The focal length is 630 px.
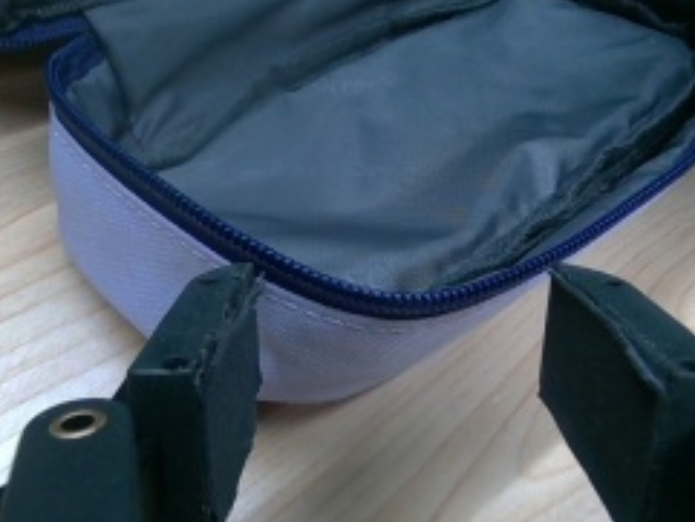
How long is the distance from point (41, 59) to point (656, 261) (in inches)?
7.83

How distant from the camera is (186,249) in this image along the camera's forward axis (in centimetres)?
10.0

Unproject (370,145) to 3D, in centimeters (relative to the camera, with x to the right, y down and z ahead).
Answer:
(0.7, -3.3, 18.3)

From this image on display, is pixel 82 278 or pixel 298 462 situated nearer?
pixel 298 462

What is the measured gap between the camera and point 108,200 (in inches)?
4.98

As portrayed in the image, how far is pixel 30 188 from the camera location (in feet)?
0.55

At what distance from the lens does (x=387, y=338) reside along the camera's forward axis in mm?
107

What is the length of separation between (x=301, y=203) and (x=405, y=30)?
0.09 metres

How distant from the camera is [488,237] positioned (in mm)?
168

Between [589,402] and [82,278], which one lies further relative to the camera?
[82,278]

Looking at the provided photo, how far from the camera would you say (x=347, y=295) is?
9.2 centimetres

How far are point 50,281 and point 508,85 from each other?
0.15m

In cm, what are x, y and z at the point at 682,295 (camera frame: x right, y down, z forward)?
(9.2, 1.0, 17.3)

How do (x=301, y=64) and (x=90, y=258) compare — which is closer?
(x=90, y=258)

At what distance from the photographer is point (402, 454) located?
13.4 cm

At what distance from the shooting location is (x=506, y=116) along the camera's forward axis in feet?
0.64

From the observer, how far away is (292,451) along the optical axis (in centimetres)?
13.2

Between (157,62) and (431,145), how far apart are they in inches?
3.19

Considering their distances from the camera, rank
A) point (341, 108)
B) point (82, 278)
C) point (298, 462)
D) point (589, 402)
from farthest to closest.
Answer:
point (341, 108)
point (82, 278)
point (298, 462)
point (589, 402)

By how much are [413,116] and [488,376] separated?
0.09 metres

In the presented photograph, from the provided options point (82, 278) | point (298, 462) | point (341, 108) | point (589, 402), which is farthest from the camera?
point (341, 108)

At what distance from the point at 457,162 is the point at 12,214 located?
0.12 meters

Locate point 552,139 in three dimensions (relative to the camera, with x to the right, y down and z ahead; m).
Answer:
(0.059, -0.035, 0.183)
